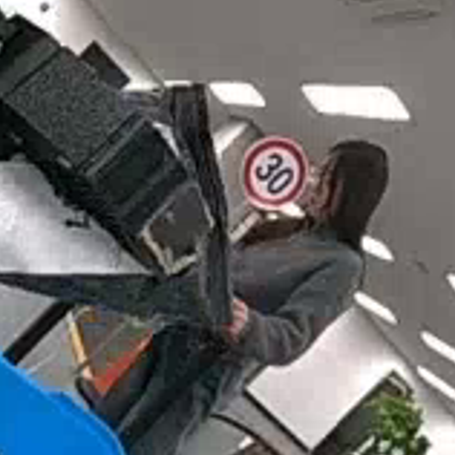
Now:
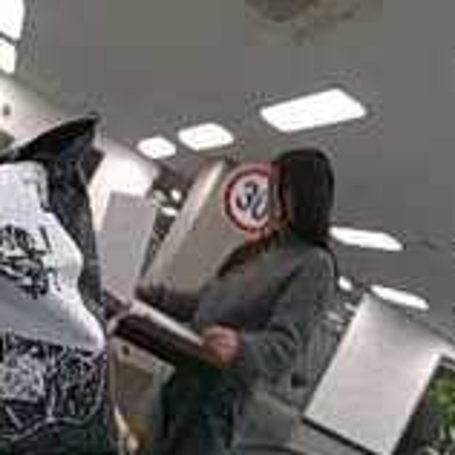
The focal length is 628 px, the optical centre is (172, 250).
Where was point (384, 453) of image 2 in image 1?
[309, 445]
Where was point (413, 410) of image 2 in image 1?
[347, 412]
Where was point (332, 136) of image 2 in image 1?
[373, 133]
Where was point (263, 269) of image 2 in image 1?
[290, 252]
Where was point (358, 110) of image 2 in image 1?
[403, 114]
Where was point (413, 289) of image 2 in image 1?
[387, 302]
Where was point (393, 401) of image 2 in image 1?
[334, 399]
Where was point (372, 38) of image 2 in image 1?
[446, 47]
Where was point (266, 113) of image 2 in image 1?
[308, 90]
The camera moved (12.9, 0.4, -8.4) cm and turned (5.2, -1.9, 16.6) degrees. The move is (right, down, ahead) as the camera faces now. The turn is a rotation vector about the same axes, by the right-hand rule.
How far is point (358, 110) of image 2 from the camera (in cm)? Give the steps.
Same point in image 1: (403, 114)
Lens distortion: small
Without the rotation = (403, 114) rotated by (-5.2, 1.9, -16.6) degrees = (382, 108)
Disparity in x = 382 - 358 = 24 px
Pixels from centre = 382 - 172 = 210 px
Depth = (focal length * move right - pixels from centre * move ahead) / disparity = (628 * 12.9 - 210 * (-8.4)) / 24 = (8101.2 - (-1764)) / 24 = 9865.2 / 24 = 411.1 cm
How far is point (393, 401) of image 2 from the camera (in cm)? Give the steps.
Same point in image 1: (334, 399)
Lens distortion: small
Without the rotation = (334, 399) rotated by (-5.2, 1.9, -16.6) degrees = (406, 404)
Disparity in x = 406 - 393 = 13 px
Pixels from centre = 406 - 172 = 234 px
Depth = (focal length * move right - pixels from centre * move ahead) / disparity = (628 * 12.9 - 234 * (-8.4)) / 13 = (8101.2 - (-1965.6)) / 13 = 10066.8 / 13 = 774.4 cm
